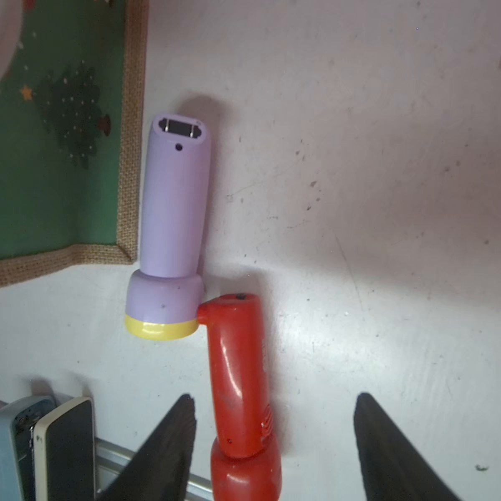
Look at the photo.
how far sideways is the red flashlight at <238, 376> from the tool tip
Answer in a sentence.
The horizontal offset in the image from the tool tip to the red flashlight at <238, 376> is 2.2 cm to the left.
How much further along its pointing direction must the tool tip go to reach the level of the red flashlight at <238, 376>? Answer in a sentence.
Projected onto the approach axis, the distance from the fingertips to the red flashlight at <238, 376> comes to 5.1 cm.
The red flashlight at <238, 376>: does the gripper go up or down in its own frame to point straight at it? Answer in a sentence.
In the end effector's frame, pointing straight at the red flashlight at <238, 376> requires the gripper to move down.
